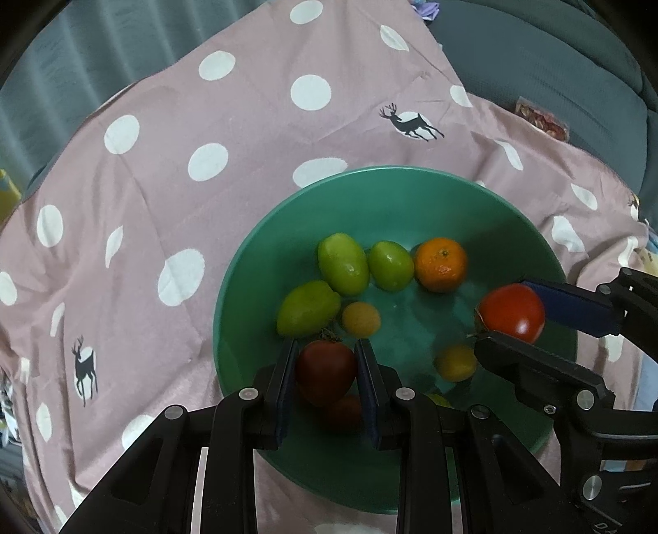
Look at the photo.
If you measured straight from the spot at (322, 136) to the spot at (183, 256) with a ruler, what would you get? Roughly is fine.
approx. 26 centimetres
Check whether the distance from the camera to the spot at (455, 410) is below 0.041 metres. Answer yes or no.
no
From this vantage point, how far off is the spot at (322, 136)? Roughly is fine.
approx. 34 centimetres
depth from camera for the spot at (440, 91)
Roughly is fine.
approx. 33 centimetres
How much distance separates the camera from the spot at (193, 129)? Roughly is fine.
approx. 31 centimetres
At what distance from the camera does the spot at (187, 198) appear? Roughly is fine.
approx. 30 centimetres
